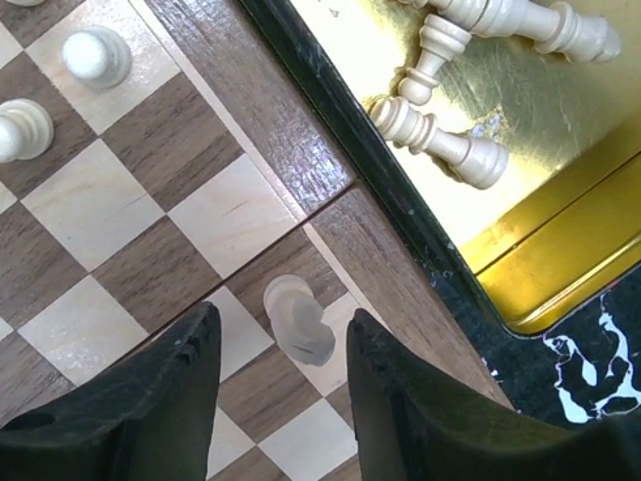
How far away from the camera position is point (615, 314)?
0.830 feet

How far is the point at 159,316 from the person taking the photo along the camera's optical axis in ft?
0.59

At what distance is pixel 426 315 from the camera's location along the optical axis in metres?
0.20

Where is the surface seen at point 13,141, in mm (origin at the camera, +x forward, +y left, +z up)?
(132, 74, 24)

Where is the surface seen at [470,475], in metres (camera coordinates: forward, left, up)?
(0.047, -0.012, -0.019)

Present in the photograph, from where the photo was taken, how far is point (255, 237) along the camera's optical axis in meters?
0.18

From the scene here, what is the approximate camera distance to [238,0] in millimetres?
158

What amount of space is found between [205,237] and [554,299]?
0.366 feet

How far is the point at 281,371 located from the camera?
0.20 metres

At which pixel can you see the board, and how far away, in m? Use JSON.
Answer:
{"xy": [73, 241], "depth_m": 0.167}

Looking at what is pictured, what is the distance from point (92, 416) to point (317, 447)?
150mm

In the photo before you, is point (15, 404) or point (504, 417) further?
point (15, 404)

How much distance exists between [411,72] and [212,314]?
0.344 ft

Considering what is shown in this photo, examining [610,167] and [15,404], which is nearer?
[15,404]

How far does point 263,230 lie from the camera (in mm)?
179

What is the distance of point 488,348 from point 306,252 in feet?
0.35

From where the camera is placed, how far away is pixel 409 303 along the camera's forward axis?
0.652 ft

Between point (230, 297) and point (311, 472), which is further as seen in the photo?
point (311, 472)
